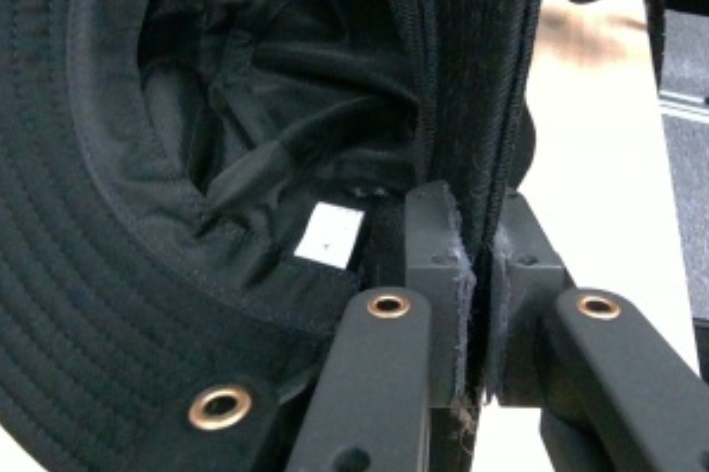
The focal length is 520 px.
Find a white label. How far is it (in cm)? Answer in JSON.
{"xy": [330, 233], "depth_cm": 21.4}
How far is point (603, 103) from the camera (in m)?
0.291
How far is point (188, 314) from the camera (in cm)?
18.3
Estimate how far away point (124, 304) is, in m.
0.178
